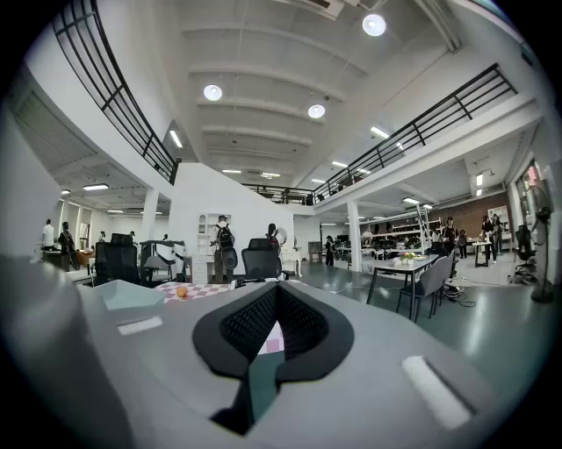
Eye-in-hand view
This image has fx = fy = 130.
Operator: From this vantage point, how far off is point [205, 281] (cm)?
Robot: Roughly 301.4 cm.
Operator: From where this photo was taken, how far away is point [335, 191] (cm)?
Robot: Roughly 548.9 cm.
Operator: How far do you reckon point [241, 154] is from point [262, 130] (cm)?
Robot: Roughly 220.0 cm.
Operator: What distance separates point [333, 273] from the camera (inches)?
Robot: Roughly 156.3 in.
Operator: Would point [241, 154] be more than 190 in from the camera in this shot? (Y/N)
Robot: Y.
